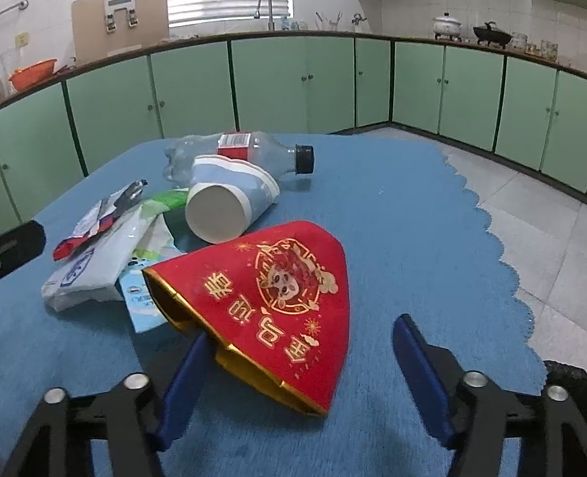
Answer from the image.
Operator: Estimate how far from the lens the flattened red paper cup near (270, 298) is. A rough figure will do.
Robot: around 12 centimeters
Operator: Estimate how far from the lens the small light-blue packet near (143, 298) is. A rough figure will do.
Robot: around 15 centimeters
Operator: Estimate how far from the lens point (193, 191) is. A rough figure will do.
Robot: around 22 centimeters
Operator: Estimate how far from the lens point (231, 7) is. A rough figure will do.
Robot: around 168 centimeters
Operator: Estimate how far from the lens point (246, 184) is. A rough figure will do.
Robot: around 24 centimeters
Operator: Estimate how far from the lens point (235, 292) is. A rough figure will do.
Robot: around 11 centimeters
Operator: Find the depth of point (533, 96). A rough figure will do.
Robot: around 129 centimeters
